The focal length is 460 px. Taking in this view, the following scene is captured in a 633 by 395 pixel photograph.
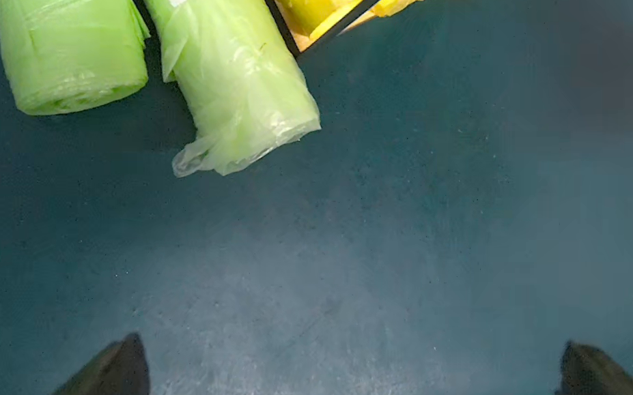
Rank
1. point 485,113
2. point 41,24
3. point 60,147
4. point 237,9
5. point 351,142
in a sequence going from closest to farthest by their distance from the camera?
1. point 41,24
2. point 237,9
3. point 60,147
4. point 351,142
5. point 485,113

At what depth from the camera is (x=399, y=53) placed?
285 millimetres

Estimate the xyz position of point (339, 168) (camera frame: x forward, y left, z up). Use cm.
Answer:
(27.0, -1.4, 1.7)

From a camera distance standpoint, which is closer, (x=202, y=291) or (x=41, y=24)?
(x=41, y=24)

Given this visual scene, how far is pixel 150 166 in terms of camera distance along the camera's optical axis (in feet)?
0.775

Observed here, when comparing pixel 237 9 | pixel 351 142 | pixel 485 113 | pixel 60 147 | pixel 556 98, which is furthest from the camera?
pixel 556 98

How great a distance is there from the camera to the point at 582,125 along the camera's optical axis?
1.113 ft

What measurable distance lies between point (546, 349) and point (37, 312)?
29.8 cm

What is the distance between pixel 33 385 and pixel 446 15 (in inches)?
11.52

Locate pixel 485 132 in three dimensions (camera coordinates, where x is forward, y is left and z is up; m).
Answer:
(0.307, -0.117, 0.043)

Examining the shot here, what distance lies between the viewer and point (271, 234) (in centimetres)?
25.7

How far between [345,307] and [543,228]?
0.518 ft

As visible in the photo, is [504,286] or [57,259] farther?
[504,286]

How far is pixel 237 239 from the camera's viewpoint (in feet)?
0.822

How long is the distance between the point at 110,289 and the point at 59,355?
30 millimetres

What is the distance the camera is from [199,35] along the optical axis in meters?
0.198

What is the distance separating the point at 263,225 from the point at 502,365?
0.587 feet

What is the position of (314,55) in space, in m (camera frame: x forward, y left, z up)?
(0.265, 0.001, 0.080)

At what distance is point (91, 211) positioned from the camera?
0.228 meters

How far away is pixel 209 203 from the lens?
24.6 centimetres

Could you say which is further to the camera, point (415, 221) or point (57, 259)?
point (415, 221)

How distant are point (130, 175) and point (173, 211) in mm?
26

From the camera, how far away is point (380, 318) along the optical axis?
0.278 meters
